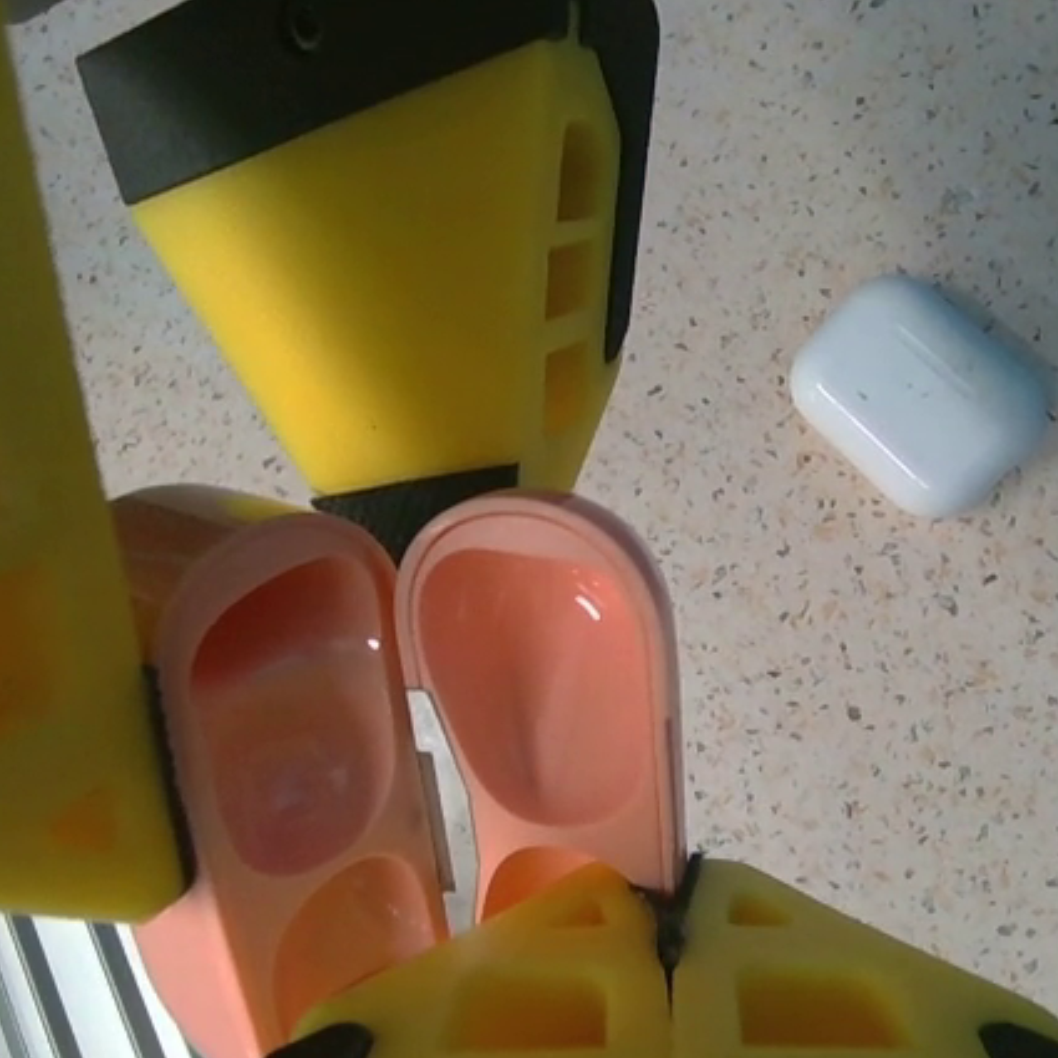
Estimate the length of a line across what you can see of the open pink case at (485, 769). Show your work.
Actual span: about 3.6 cm
Edges: (177, 786), (679, 759)
Apparent span = sqrt((679 - 177)^2 + (786 - 759)^2) = 503 px
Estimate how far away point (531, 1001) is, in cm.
7.0
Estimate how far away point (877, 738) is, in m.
0.25
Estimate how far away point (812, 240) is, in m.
0.27
